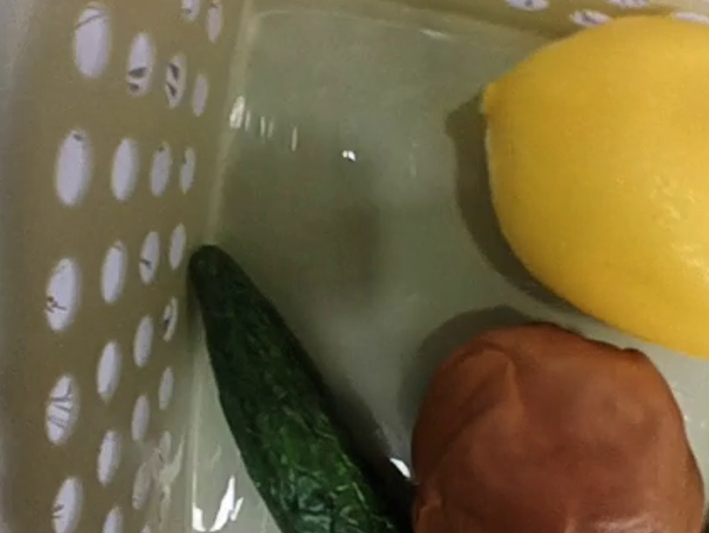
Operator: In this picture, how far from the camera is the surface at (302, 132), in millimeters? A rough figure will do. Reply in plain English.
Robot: 126mm from the camera.
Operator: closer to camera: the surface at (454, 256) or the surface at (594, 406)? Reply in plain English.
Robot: Closer: the surface at (594, 406)
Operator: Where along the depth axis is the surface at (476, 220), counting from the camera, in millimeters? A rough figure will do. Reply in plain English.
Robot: Depth: 131mm.
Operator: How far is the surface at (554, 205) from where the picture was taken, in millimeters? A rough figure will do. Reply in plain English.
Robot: Close to 88mm.
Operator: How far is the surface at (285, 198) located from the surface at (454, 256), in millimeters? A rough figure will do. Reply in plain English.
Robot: Close to 41mm.
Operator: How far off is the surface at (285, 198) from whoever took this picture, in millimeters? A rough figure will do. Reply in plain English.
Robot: 129mm from the camera.
